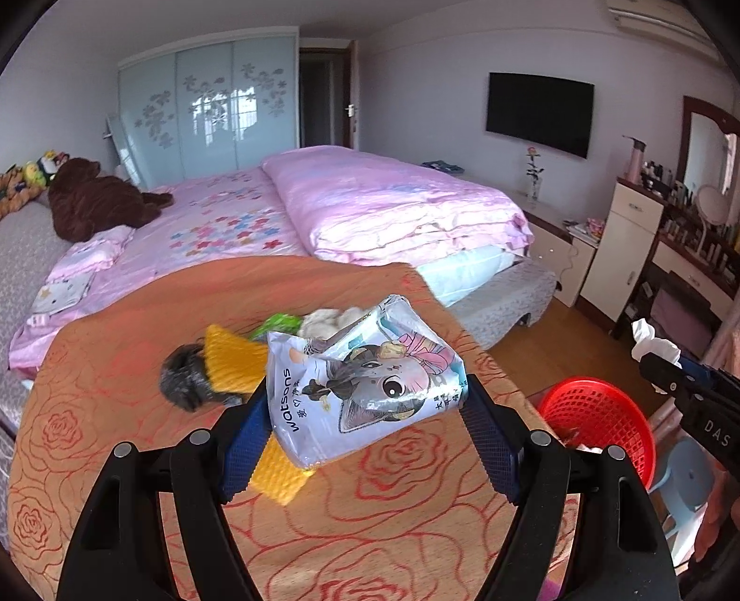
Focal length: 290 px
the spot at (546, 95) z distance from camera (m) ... 1.32
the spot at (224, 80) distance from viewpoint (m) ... 2.32
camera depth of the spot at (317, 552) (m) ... 0.14
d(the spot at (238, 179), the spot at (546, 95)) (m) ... 2.17
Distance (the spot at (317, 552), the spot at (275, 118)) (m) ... 3.77
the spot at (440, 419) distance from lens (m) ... 0.23
